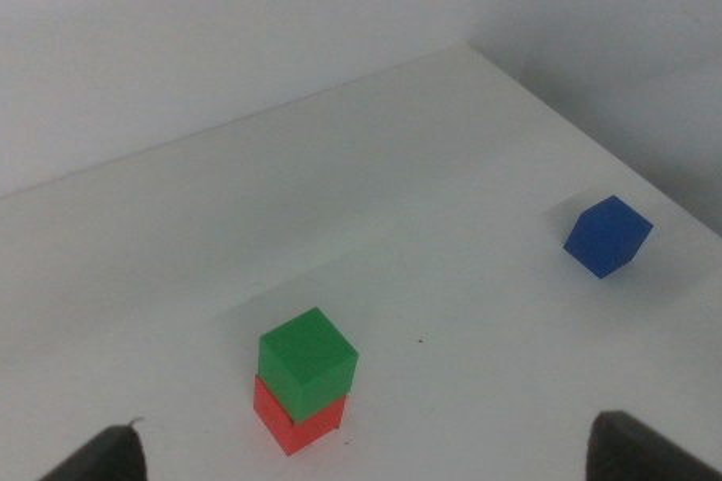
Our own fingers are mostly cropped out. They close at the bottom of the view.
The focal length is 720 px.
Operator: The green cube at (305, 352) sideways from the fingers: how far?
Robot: Left: 0.029 m.
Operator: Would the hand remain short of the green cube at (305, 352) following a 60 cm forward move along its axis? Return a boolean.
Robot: False
